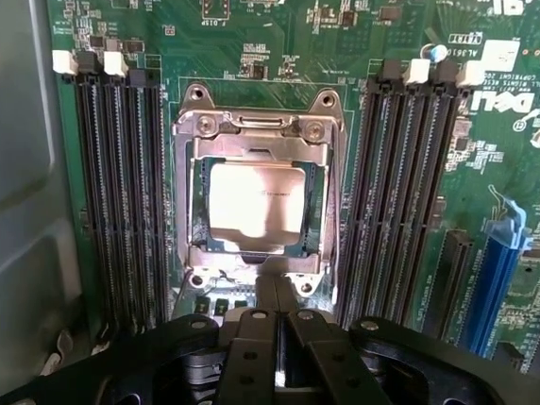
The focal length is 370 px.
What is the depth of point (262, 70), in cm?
15.4
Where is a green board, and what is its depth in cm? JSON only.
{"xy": [271, 27], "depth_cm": 14.9}
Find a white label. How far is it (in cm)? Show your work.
Position in the image: (499, 53)
Edge pixels: (483, 54), (516, 56)
Size in pixels = √((516 - 483)² + (56 - 54)²) = 33 px
Physical size ≈ 1.3 cm
Depth = focal length × physical size / size in pixels = 370 × 1.3 / 33 = 14.6 cm
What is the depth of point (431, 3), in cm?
14.2
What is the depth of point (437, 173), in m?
0.161
